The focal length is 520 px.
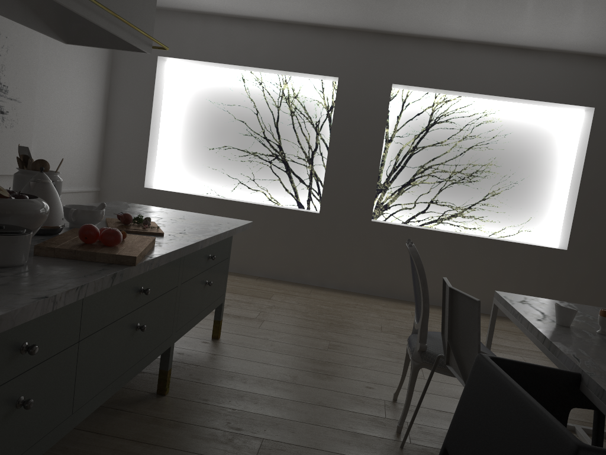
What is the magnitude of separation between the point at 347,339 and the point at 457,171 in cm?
243

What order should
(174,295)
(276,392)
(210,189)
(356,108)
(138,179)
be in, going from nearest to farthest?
(174,295)
(276,392)
(356,108)
(138,179)
(210,189)

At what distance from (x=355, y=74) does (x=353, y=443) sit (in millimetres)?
3489

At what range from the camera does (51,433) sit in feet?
4.70

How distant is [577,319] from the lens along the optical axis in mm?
2368

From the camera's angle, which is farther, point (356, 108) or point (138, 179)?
point (138, 179)

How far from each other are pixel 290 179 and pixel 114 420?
11.7 feet

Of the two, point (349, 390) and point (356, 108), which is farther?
point (356, 108)

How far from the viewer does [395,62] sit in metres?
4.73

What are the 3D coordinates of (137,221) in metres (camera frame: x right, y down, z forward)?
(-0.75, -0.03, 2.37)

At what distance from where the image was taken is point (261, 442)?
2.06 meters

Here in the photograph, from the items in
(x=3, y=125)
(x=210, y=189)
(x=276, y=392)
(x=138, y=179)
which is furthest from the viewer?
(x=210, y=189)

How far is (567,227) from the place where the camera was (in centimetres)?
476

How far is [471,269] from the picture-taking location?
481 centimetres

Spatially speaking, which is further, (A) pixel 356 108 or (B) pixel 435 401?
(A) pixel 356 108

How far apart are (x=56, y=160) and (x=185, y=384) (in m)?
2.78

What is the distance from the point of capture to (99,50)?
15.8 ft

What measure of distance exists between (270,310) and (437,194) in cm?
222

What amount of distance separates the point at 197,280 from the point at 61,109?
2662 mm

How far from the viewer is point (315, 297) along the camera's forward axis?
14.8 ft

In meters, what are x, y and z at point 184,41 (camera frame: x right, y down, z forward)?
(-1.12, -1.75, 4.95)

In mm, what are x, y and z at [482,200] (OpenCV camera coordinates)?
(1759, -264, 5139)

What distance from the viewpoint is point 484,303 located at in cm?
482
